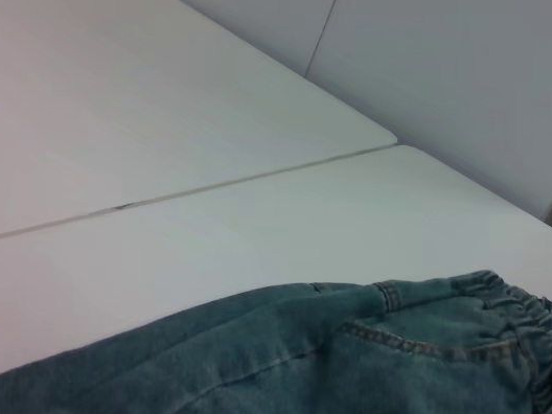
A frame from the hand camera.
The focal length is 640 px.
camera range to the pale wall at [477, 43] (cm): 77.2
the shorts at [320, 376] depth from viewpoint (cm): 37.9
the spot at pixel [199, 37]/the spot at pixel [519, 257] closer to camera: spot at pixel [519, 257]
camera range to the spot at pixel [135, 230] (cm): 45.7
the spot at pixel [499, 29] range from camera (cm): 75.4
